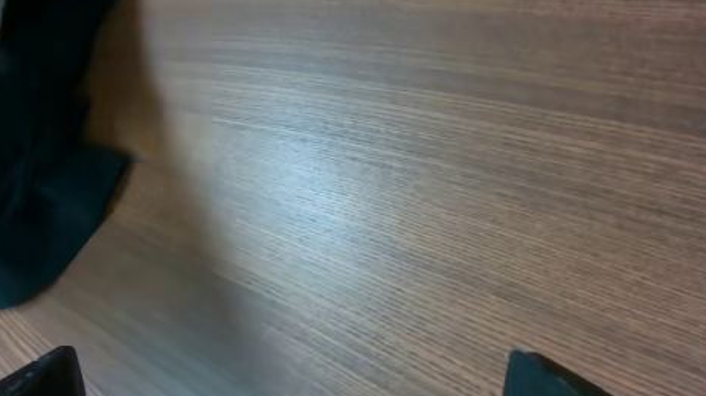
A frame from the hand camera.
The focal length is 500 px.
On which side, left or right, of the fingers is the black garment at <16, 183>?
left
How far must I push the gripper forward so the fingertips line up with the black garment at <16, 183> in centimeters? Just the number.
30.9
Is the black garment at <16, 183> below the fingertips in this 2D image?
no
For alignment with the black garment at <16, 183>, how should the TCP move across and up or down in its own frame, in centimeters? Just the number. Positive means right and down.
[-24.7, 9.5]
